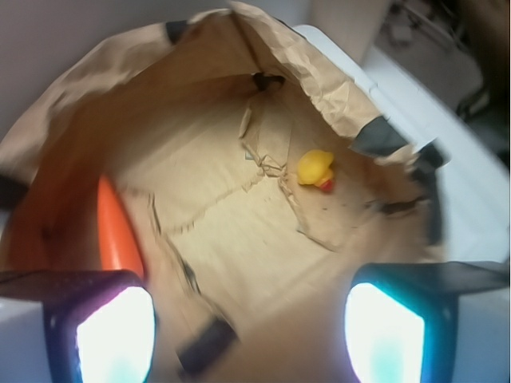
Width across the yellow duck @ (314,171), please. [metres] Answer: Measured across, the yellow duck @ (314,171) comes to 0.027 metres.
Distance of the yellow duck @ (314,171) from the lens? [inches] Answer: The camera sees the yellow duck @ (314,171) at a depth of 8.2 inches.
